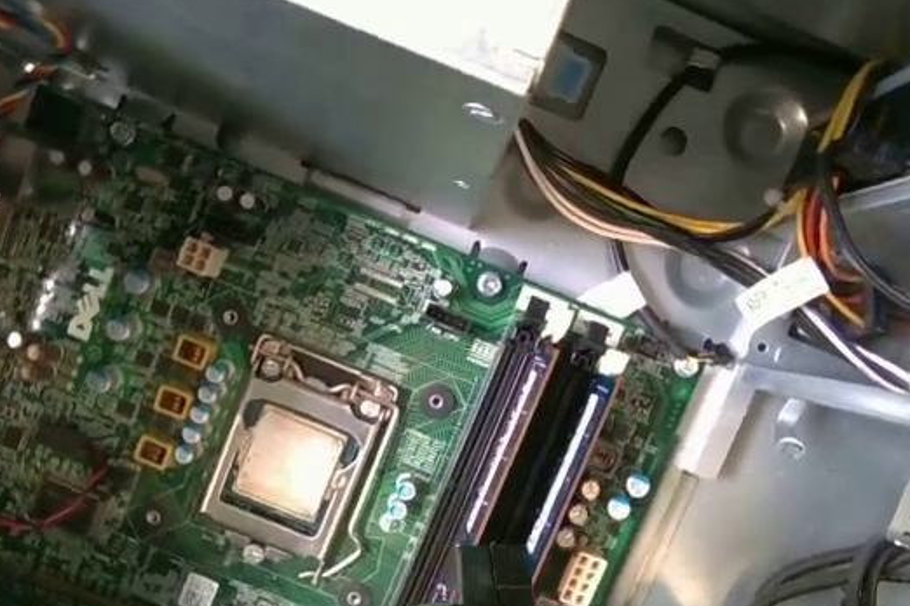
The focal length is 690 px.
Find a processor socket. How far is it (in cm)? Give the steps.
Pixel: (304, 448)
Endpoints: (269, 545), (334, 361)
Span in pixels = √((334 - 269)² + (545 - 361)²) = 195 px
True span ≈ 6.7 cm
Depth = focal length · true span / span in pixels = 690 · 6.7 / 195 = 23.7 cm
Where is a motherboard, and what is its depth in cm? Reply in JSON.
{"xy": [253, 397], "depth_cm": 23.2}
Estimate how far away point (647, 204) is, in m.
0.23
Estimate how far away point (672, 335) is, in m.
0.23
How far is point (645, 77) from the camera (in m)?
0.24
